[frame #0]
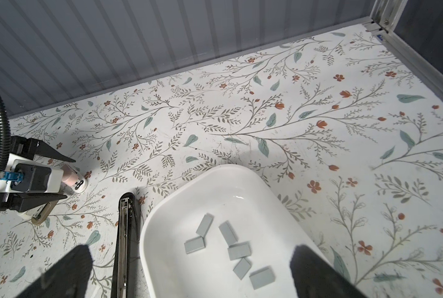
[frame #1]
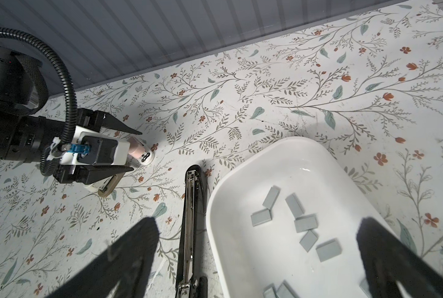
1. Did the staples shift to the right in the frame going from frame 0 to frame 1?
yes
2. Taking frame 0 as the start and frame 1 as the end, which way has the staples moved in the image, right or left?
right
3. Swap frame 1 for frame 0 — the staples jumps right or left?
left
